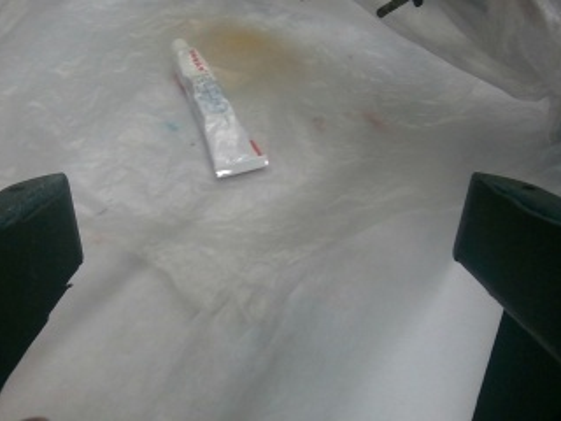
point (393, 37) depth (from camera) (centimeters) = 37.0
depth at the tube at (220, 109) (centimeters) = 24.8
point (102, 55) or the bag at (316, 244) in front = bag at (316, 244)
point (416, 392) depth (from camera) (centimeters) = 17.6
point (202, 293) range from camera (centimeters) = 18.3
closer one (point (197, 214), point (53, 346)) = point (53, 346)
